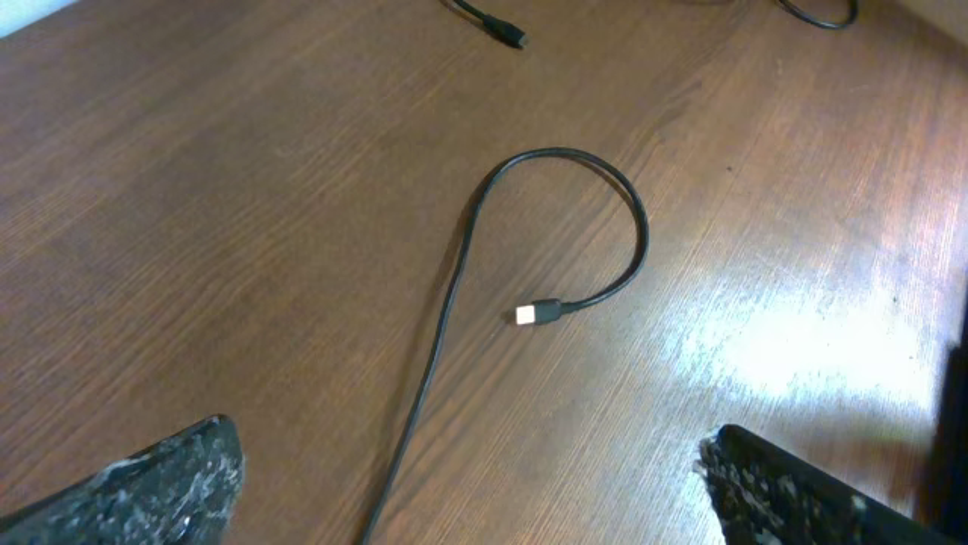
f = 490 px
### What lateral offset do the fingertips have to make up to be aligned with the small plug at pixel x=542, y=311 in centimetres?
Right by 4.0 cm

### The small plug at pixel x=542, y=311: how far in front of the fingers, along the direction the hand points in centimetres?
22.5 cm

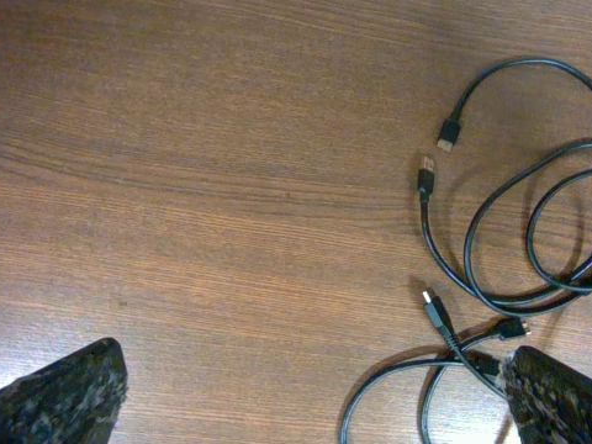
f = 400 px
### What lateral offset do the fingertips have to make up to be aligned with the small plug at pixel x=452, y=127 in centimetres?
Right by 11.2 cm

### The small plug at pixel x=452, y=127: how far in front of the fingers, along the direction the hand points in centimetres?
28.3 cm

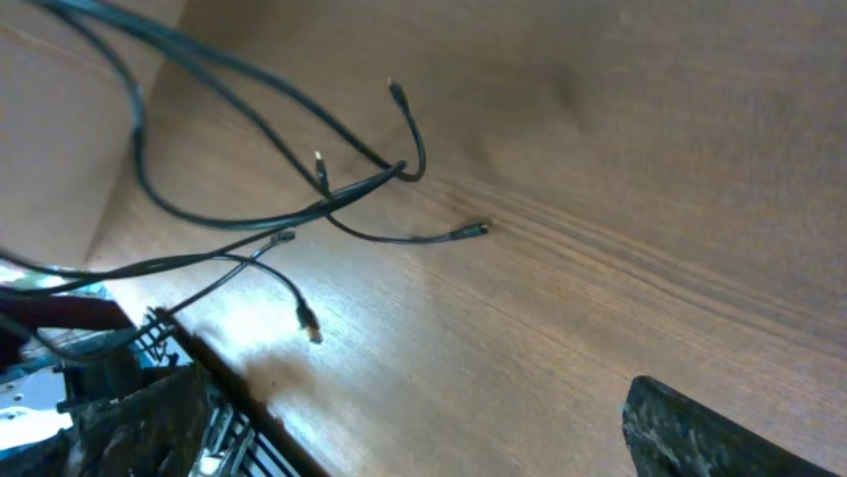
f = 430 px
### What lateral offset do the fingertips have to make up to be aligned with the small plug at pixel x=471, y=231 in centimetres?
Right by 4.9 cm

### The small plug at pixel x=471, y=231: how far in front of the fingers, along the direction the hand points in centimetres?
31.7 cm

